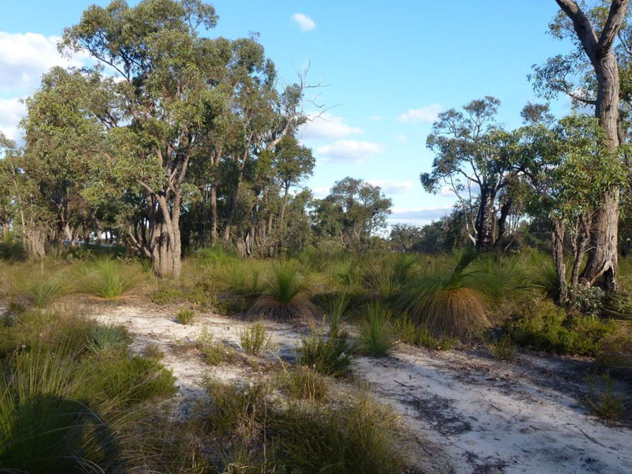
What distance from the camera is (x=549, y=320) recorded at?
7285mm

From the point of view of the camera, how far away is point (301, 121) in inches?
984

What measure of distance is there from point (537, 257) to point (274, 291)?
22.2ft

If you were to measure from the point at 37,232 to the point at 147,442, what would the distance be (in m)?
20.1

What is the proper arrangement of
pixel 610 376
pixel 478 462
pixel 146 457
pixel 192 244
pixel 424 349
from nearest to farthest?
pixel 146 457, pixel 478 462, pixel 610 376, pixel 424 349, pixel 192 244

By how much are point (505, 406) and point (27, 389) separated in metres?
4.22

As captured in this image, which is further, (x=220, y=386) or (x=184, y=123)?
(x=184, y=123)

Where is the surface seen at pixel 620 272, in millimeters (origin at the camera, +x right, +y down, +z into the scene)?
(5881, 686, 9587)

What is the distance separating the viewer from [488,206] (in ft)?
66.4

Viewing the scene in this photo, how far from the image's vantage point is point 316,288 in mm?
10227

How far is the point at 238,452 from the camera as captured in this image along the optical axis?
3.55 m

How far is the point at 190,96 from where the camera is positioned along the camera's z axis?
42.0ft

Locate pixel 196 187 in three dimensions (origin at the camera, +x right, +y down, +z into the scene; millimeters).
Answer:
(-3705, -1553, 15439)

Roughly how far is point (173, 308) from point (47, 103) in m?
6.84

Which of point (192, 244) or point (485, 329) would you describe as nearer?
point (485, 329)

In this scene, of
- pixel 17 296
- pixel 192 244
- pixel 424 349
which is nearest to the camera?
pixel 424 349

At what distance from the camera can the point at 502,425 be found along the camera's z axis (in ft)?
14.8

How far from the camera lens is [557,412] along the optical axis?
190 inches

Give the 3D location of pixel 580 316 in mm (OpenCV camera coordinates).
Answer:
(3950, 1193, 7404)

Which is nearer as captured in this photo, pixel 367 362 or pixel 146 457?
pixel 146 457

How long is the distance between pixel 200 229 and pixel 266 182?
402 cm

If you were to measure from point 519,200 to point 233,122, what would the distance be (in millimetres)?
9661

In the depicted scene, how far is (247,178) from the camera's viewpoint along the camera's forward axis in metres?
23.0
